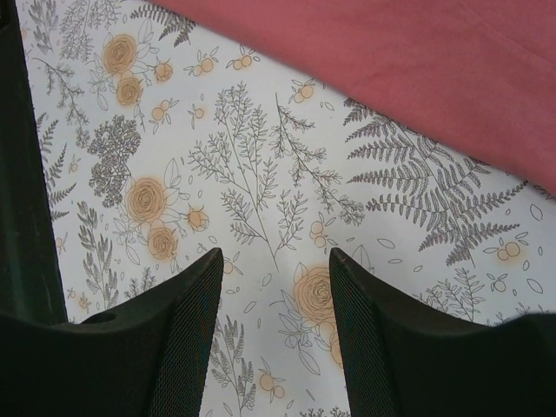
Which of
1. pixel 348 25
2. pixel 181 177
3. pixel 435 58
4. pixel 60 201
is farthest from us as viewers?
pixel 60 201

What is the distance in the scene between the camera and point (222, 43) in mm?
289

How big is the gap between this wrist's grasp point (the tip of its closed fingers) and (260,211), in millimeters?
117

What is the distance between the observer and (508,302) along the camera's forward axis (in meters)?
0.209

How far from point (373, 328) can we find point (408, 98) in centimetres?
19.9

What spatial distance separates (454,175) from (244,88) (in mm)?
173

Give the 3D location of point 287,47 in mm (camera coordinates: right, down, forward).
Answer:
(7, -129, 265)

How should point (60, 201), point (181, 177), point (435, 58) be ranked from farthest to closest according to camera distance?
point (60, 201)
point (181, 177)
point (435, 58)

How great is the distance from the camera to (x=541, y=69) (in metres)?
0.212

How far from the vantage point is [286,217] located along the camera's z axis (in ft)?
0.846

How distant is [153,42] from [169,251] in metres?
0.193

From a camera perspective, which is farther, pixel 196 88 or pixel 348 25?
pixel 196 88

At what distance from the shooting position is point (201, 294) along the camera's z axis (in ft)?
0.349

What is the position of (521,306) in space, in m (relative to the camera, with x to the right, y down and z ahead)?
(0.149, 0.058, 0.207)

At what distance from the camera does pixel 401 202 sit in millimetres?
234

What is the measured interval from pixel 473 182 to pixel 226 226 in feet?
0.588

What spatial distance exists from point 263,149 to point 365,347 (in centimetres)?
20.4

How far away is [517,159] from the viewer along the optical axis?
0.696 feet

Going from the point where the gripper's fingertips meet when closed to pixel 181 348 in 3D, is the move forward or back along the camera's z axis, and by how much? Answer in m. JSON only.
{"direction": "back", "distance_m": 0.064}

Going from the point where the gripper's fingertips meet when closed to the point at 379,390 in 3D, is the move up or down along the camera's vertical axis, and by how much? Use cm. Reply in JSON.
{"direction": "down", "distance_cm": 2.0}

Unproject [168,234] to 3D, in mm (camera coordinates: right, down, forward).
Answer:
(-93, 18, 287)

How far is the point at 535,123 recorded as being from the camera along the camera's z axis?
21.0 centimetres

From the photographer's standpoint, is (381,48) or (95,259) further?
(95,259)

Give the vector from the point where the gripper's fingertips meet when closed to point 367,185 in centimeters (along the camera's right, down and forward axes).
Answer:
(6.4, -3.8, 9.3)

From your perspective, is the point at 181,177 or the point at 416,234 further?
the point at 181,177

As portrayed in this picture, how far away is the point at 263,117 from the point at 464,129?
0.472 feet

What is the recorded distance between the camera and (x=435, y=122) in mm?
228
